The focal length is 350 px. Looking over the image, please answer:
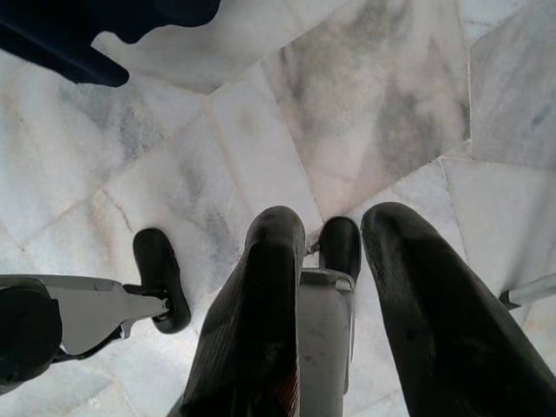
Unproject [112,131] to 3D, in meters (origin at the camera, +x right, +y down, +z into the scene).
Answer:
(-0.303, -0.141, 0.639)

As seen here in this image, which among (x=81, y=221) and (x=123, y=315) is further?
(x=81, y=221)

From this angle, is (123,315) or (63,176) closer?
(123,315)

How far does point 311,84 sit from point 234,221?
27.8cm

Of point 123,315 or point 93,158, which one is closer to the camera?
point 123,315

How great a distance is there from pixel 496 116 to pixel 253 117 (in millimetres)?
417

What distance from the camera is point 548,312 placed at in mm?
610

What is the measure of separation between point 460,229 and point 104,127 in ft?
2.18

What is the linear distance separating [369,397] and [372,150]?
444 millimetres

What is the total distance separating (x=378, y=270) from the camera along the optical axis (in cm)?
8.9

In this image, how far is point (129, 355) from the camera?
66.7cm

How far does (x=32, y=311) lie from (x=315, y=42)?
55.5 centimetres

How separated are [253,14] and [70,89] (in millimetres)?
362

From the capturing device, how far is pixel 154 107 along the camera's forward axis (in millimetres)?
629

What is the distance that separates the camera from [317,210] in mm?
619

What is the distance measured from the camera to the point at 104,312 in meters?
0.41

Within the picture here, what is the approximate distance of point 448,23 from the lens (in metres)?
0.58

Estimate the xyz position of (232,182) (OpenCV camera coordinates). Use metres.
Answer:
(-0.081, -0.048, 0.629)

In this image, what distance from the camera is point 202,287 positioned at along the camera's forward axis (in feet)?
2.13

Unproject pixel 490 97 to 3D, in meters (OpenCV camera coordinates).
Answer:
(0.362, -0.189, 0.588)

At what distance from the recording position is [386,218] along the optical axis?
89 millimetres
